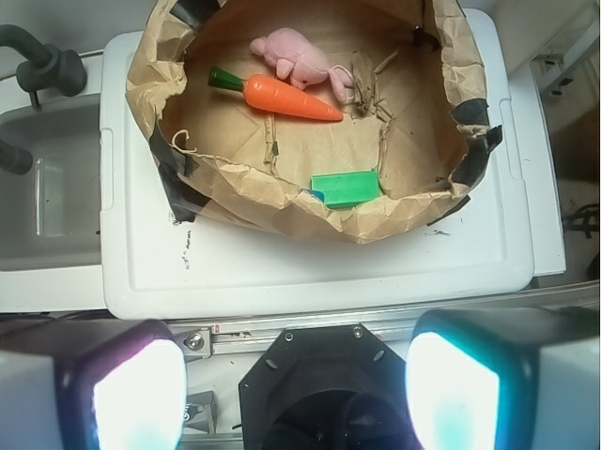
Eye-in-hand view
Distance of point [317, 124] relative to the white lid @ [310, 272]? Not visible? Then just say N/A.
About 5.7 in, straight-line.

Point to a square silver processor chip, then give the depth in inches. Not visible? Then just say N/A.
N/A

